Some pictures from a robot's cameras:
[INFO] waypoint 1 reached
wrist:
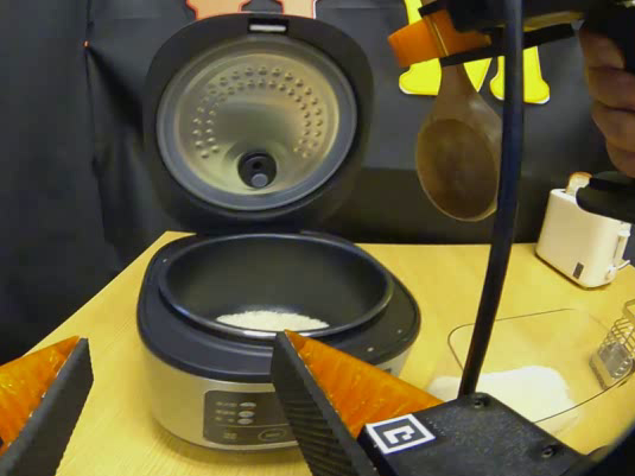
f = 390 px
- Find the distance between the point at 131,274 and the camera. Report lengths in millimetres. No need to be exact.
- Around 541 millimeters.
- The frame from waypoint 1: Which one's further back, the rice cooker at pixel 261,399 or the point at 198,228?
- The point at 198,228.
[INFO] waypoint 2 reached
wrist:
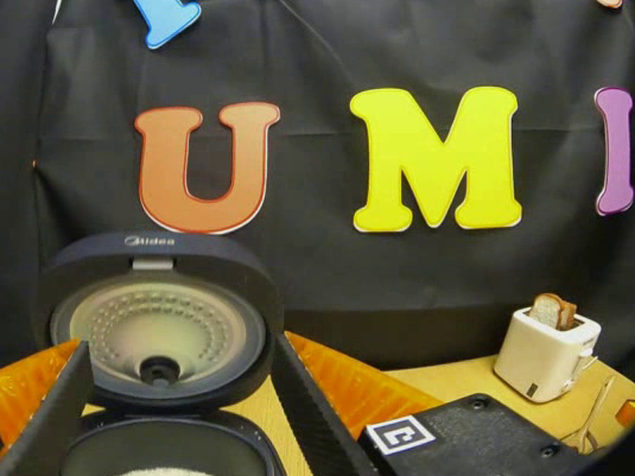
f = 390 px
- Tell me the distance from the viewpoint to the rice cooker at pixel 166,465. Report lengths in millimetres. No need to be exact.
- Around 330 millimeters.
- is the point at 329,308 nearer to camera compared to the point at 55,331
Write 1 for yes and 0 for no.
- 0
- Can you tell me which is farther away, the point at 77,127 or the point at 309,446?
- The point at 77,127.
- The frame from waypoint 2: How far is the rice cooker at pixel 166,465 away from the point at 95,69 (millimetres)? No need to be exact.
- Around 890 millimeters.
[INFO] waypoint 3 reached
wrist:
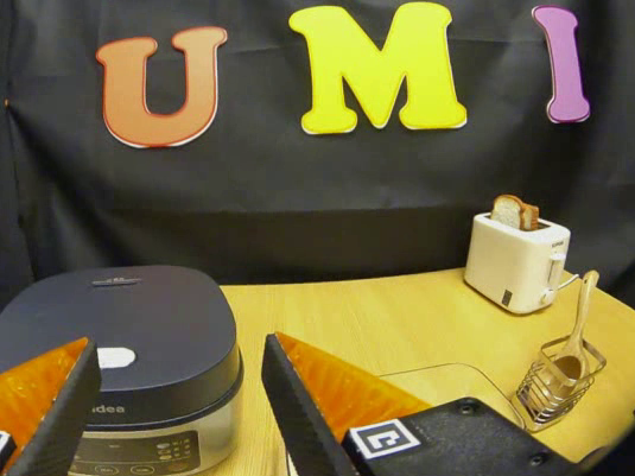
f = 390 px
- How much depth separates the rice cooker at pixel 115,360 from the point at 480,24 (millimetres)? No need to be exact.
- Around 380 millimeters.
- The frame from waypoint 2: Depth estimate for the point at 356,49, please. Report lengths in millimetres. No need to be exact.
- Around 634 millimeters.
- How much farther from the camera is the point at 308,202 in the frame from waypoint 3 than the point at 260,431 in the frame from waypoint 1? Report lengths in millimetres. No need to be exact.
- 498 millimeters.
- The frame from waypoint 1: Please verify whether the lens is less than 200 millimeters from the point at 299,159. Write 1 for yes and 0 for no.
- 0
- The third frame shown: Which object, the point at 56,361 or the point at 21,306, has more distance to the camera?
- The point at 21,306.
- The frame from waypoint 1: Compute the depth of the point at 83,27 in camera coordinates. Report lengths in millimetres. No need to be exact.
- Around 638 millimeters.
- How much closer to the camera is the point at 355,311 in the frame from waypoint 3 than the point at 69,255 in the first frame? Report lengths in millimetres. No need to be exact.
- 120 millimeters.
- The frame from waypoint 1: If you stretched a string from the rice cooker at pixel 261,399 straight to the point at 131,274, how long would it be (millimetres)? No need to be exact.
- Around 431 millimeters.
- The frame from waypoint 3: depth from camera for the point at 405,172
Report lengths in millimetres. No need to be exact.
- Around 701 millimeters.
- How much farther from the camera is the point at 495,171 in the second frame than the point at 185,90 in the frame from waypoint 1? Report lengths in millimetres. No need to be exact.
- 355 millimeters.
